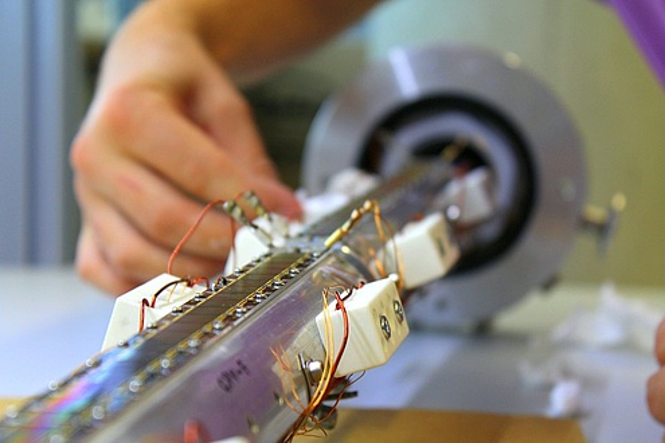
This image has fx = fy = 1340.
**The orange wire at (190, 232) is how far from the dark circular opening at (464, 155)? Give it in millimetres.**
309

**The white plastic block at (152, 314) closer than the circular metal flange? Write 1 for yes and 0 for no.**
1

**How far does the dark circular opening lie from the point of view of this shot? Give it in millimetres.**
749

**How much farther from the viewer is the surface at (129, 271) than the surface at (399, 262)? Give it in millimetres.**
127

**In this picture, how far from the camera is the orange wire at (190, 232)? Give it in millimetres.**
468

